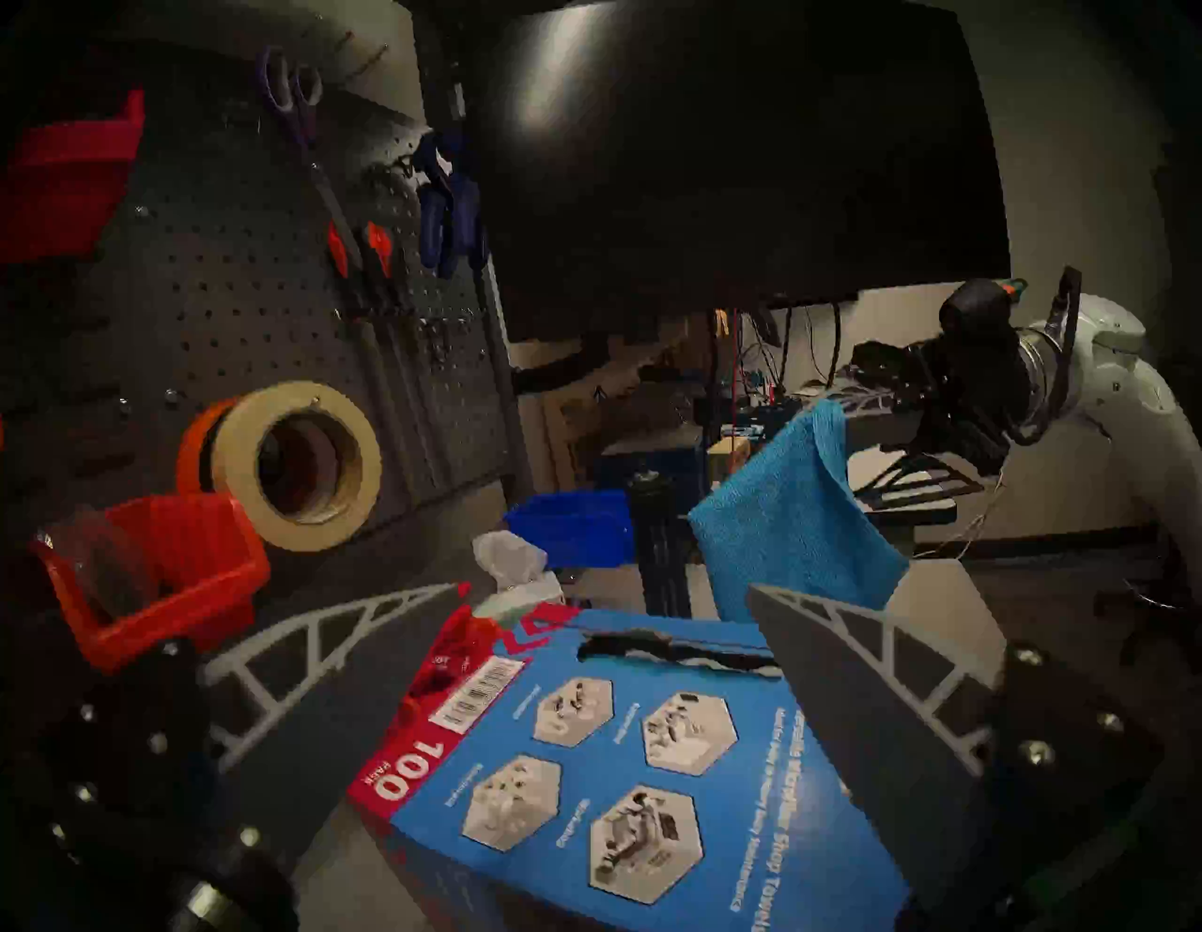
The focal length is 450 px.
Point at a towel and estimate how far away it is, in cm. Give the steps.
Location: (782, 522)
Edges: (706, 566), (856, 502)
Size in the image = √((856 − 706)² + (566 − 502)²) = 163 px
Real size ≈ 9.9 cm
Depth = focal length × real size / size in the image = 450 × 9.9 / 163 = 27.3 cm
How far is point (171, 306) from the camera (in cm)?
29.5
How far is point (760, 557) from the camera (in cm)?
28.5
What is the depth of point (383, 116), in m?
0.499
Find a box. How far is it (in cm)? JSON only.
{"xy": [607, 791], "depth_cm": 17.3}
